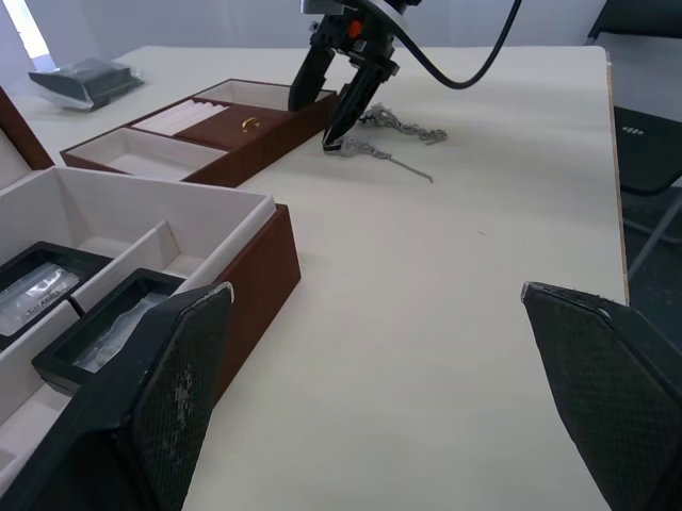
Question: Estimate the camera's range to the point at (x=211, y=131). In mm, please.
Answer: Maybe 362 mm.

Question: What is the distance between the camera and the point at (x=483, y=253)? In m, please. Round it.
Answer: Roughly 0.25 m.

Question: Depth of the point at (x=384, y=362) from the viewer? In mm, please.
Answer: About 193 mm.

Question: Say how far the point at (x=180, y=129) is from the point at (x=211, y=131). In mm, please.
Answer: roughly 40 mm

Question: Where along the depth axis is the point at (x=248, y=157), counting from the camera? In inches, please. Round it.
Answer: Roughly 13 in.

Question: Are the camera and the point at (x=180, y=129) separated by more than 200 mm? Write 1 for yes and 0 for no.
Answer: 1

